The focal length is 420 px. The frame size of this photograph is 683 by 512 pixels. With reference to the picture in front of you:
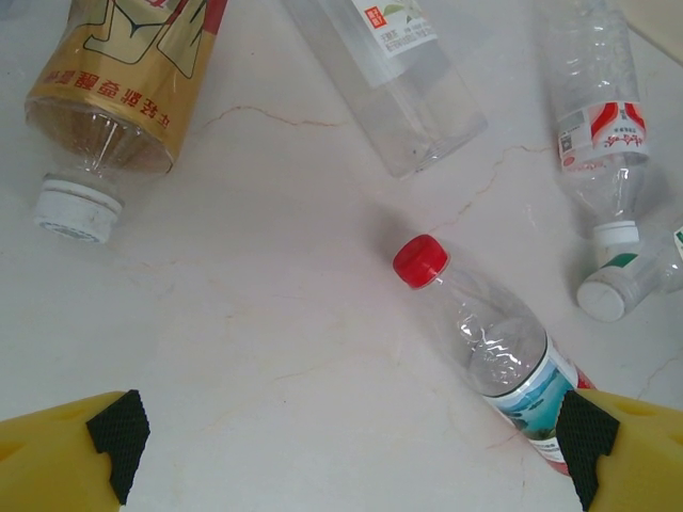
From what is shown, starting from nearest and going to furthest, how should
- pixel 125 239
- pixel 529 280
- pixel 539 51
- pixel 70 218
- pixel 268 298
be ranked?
pixel 70 218
pixel 125 239
pixel 268 298
pixel 529 280
pixel 539 51

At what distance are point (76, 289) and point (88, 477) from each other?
0.155m

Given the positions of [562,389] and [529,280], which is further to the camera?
[529,280]

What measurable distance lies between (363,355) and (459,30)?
292 millimetres

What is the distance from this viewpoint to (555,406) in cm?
25.6

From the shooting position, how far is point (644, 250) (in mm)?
357

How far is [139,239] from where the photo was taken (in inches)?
8.68

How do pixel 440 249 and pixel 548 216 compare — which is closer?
pixel 440 249

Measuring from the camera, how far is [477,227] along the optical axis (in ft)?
1.090

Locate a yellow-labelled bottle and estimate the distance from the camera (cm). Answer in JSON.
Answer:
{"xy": [118, 86], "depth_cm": 16.8}

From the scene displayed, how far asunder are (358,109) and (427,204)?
0.085 metres

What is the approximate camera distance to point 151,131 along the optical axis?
177 mm

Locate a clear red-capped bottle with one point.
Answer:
(486, 341)

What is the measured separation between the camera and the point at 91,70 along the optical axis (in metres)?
0.165

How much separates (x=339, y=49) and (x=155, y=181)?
148mm

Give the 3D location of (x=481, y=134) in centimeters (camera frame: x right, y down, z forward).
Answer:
(11.8, -10.2, 35.4)

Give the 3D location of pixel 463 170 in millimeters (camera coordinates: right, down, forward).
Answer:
(98, -68, 337)

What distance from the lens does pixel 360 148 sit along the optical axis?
29.5 cm

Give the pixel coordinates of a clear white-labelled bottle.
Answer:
[390,75]

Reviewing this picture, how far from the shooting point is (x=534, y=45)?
41.1 cm
